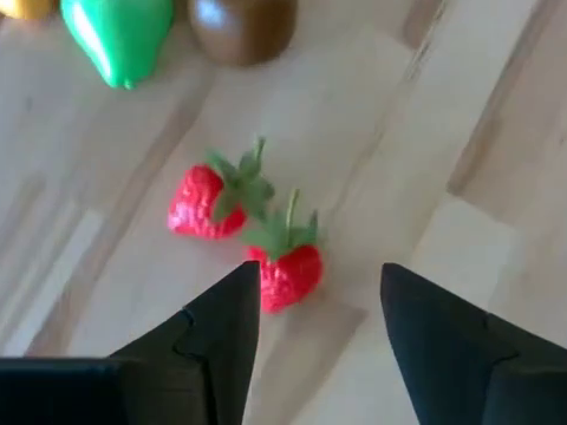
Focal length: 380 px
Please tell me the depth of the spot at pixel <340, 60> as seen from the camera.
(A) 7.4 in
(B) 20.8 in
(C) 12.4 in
A
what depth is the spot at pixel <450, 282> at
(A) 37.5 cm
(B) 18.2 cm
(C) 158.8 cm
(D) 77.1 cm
B
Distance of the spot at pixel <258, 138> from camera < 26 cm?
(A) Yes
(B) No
A
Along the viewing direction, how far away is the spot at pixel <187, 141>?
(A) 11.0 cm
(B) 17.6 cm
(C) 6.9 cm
B
